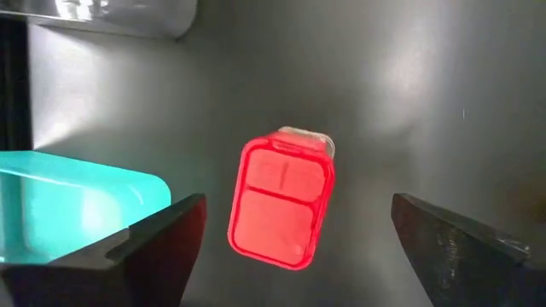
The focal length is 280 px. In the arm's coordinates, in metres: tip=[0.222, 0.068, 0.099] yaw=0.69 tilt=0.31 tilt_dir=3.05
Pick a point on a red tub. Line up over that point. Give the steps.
Red tub: pixel (281, 202)
Where the gripper would land: (308, 188)
Gap right in the picture: about -0.013 m
Gap up in the picture: about -0.008 m
Picture right, in the arm's axes = (cos(yaw), sin(yaw)) = (cos(0.69), sin(0.69)) = (0.771, 0.637)
Picture up, in the arm's axes = (-sin(yaw), cos(yaw)) = (-0.637, 0.771)
Move = gap right * picture right + gap up * picture up = -0.013 * (0.771, 0.637) + (-0.008) * (-0.637, 0.771) = (-0.005, -0.014) m
Target = tip + move = (0.222, 0.068) + (-0.005, -0.014) = (0.217, 0.054) m
Distance to move = sqrt((-0.005)^2 + (-0.014)^2) = 0.015 m
Lined up before the move (within 0.02 m)? 0.015 < 0.02, so yes
